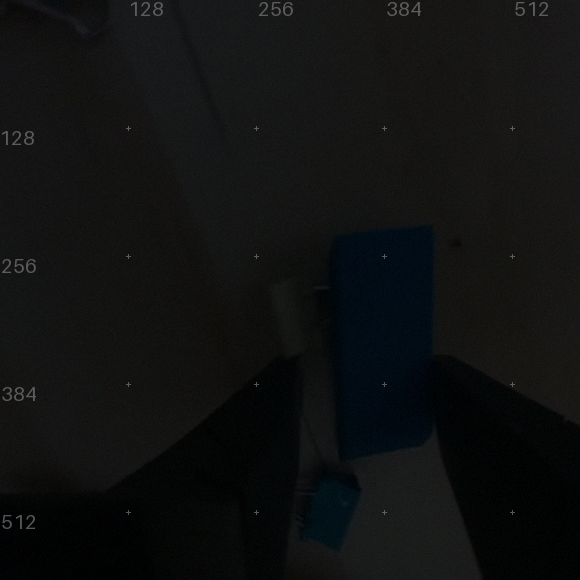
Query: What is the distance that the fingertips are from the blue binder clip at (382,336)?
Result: Approximately 1.8 cm
